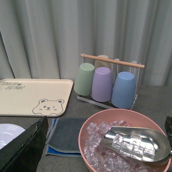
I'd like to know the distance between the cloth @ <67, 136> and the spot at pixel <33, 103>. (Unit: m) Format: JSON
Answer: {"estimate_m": 0.244}
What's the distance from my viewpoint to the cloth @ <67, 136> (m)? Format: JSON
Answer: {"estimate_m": 0.430}
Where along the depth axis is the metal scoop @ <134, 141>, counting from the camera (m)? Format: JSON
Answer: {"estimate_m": 0.315}
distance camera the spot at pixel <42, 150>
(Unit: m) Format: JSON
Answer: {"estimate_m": 0.092}
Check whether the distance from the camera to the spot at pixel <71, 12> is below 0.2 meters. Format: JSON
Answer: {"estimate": false}
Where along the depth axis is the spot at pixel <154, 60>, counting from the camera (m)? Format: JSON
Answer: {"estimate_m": 0.673}
